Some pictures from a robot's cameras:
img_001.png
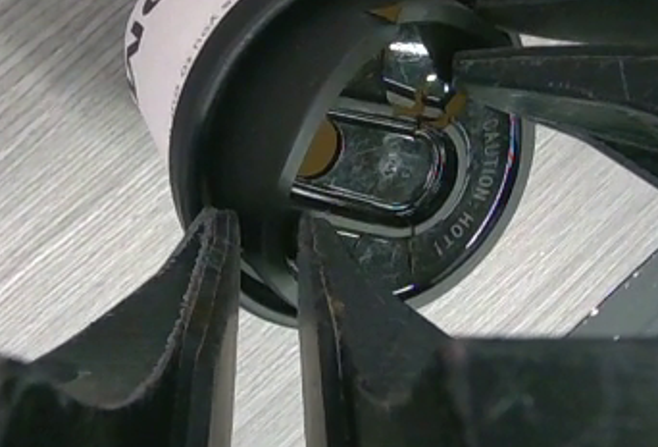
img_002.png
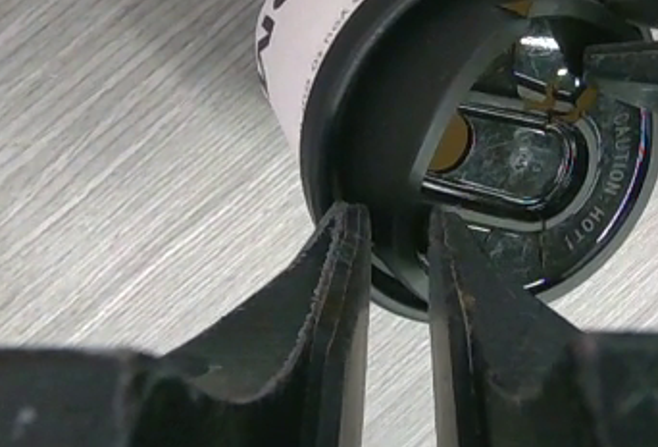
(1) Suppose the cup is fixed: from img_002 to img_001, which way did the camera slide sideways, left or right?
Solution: Right.
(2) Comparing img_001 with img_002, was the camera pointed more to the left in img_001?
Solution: No.
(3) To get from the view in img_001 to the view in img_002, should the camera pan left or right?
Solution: Left.
